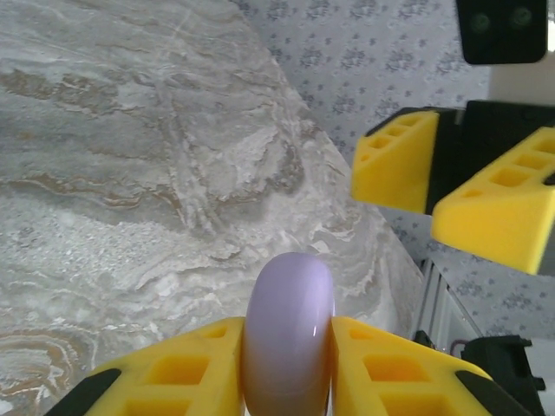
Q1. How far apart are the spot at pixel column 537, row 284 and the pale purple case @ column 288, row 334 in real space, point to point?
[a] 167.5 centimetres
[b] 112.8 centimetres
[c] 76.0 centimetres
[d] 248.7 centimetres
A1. c

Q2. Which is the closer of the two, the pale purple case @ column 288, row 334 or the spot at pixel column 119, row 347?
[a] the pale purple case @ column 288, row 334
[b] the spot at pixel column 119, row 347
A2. a

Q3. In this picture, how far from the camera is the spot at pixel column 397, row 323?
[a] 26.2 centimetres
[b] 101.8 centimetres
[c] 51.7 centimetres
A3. c

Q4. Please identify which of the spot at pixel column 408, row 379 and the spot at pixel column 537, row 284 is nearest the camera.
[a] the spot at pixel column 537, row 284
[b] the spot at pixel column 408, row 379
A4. b

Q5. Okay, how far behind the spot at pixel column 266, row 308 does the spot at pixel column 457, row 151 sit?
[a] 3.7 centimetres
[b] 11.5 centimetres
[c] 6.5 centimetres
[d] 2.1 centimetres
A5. b

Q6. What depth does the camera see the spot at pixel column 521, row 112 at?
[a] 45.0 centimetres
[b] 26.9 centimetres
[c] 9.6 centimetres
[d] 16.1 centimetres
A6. d

